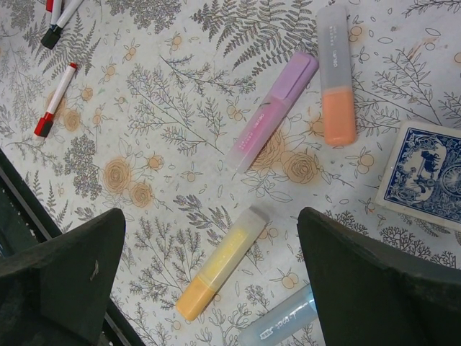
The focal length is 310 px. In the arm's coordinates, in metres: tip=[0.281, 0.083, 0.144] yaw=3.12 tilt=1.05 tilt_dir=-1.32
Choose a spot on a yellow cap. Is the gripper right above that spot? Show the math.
Yellow cap: pixel (195, 298)
Spot straight below the gripper: (280, 212)
Offset right in the picture ≈ -0.075 m
Offset up in the picture ≈ -0.078 m
Picture right, in the arm's axes = (cos(yaw), sin(yaw)) = (cos(3.12), sin(3.12)) = (-1.000, 0.022)
Picture up, in the arm's axes = (-sin(yaw), cos(yaw)) = (-0.022, -1.000)
Move = offset right · picture right + offset up · picture up = -0.075 · (-1.000, 0.022) + (-0.078) · (-0.022, -1.000) = (0.077, 0.076) m
New position = tip + move = (0.281, 0.083) + (0.077, 0.076) = (0.358, 0.159) m
Length of the move = √(0.077² + 0.076²) = 0.108 m
Lined up (within 0.02 m)? 0.108 ≥ 0.02, so no
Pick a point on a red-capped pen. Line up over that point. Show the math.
Red-capped pen: pixel (45, 124)
Spot straight below the gripper: (280, 212)
Offset right in the picture ≈ -0.301 m
Offset up in the picture ≈ 0.115 m
Picture right, in the arm's axes = (cos(yaw), sin(yaw)) = (cos(3.12), sin(3.12)) = (-1.000, 0.022)
Picture up, in the arm's axes = (-sin(yaw), cos(yaw)) = (-0.022, -1.000)
Move = offset right · picture right + offset up · picture up = -0.301 · (-1.000, 0.022) + 0.115 · (-0.022, -1.000) = (0.298, -0.122) m
New position = tip + move = (0.281, 0.083) + (0.298, -0.122) = (0.579, -0.039) m
Length of the move = √(0.298² + (-0.122)²) = 0.322 m
Lined up already (within 0.02 m)? 0.322 ≥ 0.02, so no
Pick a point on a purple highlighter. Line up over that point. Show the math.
Purple highlighter: pixel (297, 73)
Spot straight below the gripper: (280, 212)
Offset right in the picture ≈ 0.023 m
Offset up in the picture ≈ 0.116 m
Picture right, in the arm's axes = (cos(yaw), sin(yaw)) = (cos(3.12), sin(3.12)) = (-1.000, 0.022)
Picture up, in the arm's axes = (-sin(yaw), cos(yaw)) = (-0.022, -1.000)
Move = offset right · picture right + offset up · picture up = 0.023 · (-1.000, 0.022) + 0.116 · (-0.022, -1.000) = (-0.026, -0.115) m
New position = tip + move = (0.281, 0.083) + (-0.026, -0.115) = (0.255, -0.032) m
Length of the move = √((-0.026)² + (-0.115)²) = 0.118 m
Lined up already (within 0.02 m)? 0.118 ≥ 0.02, so no
